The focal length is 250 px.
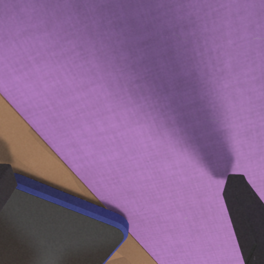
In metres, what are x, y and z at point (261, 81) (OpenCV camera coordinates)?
(0.047, -0.019, 0.088)

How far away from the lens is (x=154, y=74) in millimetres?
91

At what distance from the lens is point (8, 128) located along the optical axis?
110 mm

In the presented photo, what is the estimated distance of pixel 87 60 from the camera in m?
0.091

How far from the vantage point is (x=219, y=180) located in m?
0.115

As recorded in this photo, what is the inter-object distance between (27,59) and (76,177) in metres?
0.057

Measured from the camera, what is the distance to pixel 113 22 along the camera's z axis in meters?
0.083

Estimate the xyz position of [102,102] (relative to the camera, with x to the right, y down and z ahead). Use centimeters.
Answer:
(-1.2, -1.2, 9.9)

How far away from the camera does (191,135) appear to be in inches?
4.07

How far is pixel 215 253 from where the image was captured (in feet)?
0.478

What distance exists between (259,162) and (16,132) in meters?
0.108

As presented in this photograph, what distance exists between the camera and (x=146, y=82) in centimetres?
9.3

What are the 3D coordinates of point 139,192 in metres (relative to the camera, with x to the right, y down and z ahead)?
(0.004, 0.030, 0.124)

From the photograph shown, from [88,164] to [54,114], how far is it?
28 mm

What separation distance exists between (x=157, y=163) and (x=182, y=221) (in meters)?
0.043

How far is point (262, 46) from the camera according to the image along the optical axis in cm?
8.2
